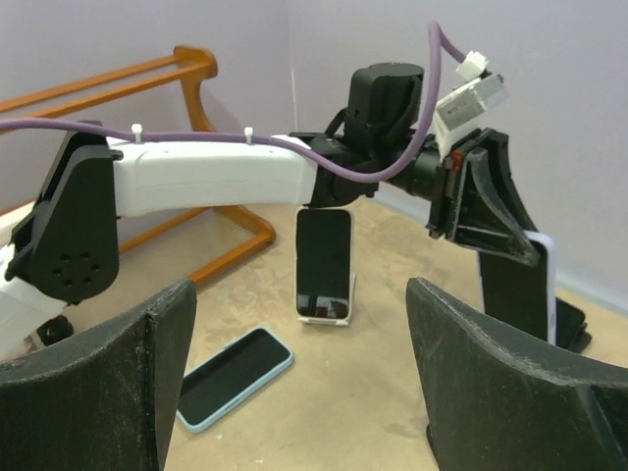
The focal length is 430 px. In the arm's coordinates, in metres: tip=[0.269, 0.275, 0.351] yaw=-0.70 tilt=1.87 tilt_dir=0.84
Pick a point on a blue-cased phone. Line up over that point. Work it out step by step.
Blue-cased phone: pixel (220, 383)
Where the gripper would land: below the picture
Offset right in the picture ≈ -0.130 m
Offset up in the picture ≈ 0.212 m
Picture right, in the arm's axes = (cos(yaw), sin(yaw)) = (cos(-0.70), sin(-0.70)) = (0.765, -0.644)
Picture up, in the arm's axes = (-sin(yaw), cos(yaw)) = (0.644, 0.765)
Move = offset right × picture right + offset up × picture up = -0.130 × (0.765, -0.644) + 0.212 × (0.644, 0.765) = (0.037, 0.246) m
New position = tip + move = (0.269, 0.275) + (0.037, 0.246) = (0.306, 0.521) m
Distance to move = √(0.037² + 0.246²) = 0.249 m
Lined up to begin with (within 0.02 m)? 0.249 ≥ 0.02, so no
